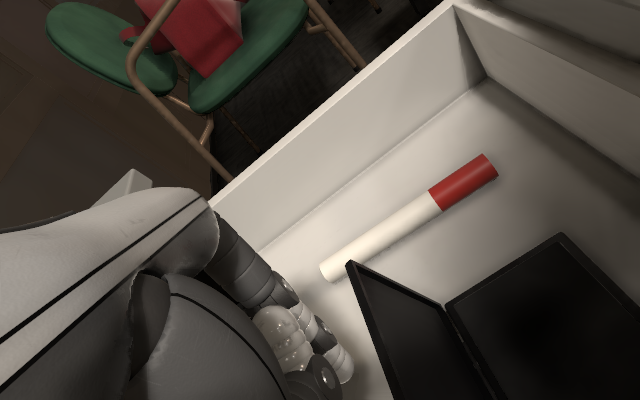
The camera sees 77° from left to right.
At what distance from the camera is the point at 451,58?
0.985ft

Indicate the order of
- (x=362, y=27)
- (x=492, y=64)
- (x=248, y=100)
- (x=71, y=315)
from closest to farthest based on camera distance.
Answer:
(x=71, y=315) → (x=492, y=64) → (x=362, y=27) → (x=248, y=100)

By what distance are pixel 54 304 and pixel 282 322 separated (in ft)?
0.258

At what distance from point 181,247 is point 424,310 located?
14.6 cm

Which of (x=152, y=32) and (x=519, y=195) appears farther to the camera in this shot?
(x=152, y=32)

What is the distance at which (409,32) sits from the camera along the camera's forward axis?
0.949 feet

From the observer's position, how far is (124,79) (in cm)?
94.7

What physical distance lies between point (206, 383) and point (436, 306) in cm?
16.7

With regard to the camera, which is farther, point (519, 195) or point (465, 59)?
point (465, 59)

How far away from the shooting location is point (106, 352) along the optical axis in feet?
0.209

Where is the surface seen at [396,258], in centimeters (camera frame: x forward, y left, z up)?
(27.5, -5.2, -4.0)

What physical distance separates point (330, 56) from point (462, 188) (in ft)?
5.441

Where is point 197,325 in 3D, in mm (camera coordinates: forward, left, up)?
(80, 24, -25)

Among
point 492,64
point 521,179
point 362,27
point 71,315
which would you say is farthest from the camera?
point 362,27

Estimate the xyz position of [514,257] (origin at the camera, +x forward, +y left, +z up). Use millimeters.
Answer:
(225, -108, -32)

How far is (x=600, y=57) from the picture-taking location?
6.99 inches

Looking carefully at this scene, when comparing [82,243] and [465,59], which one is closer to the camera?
[82,243]

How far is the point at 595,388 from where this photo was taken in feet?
0.528

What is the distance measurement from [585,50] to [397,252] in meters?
0.155

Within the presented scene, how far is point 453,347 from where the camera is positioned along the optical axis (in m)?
0.200

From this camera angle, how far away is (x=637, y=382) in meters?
0.154

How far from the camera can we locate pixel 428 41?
0.288m

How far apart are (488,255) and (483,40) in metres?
0.144
